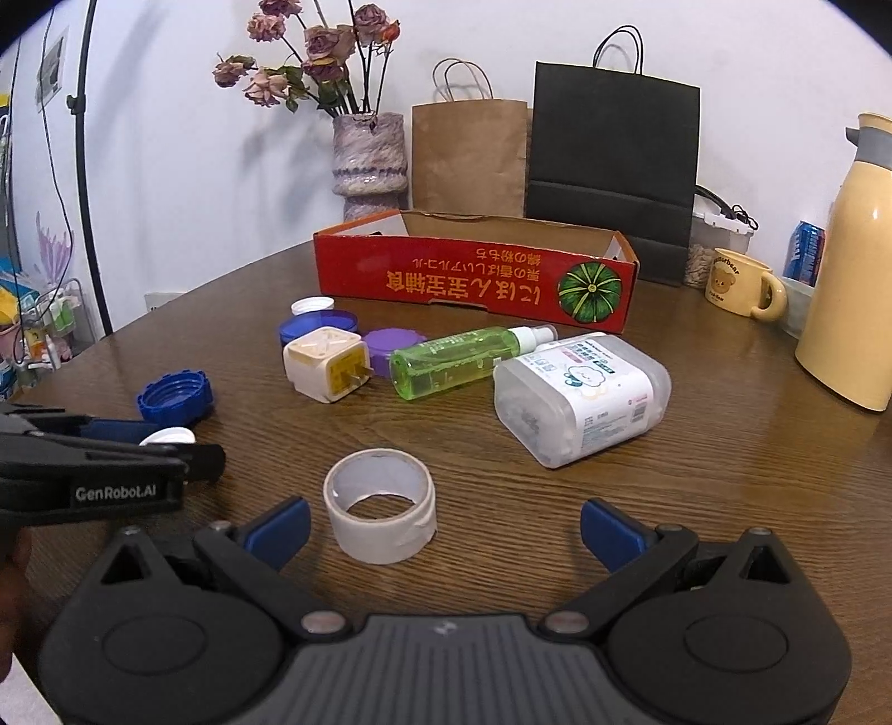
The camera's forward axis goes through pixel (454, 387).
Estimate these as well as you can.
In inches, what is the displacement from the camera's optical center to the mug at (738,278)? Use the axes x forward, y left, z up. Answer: (17.5, -15.6, 6.7)
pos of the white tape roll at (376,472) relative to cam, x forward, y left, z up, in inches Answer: (7.1, 1.2, -1.2)
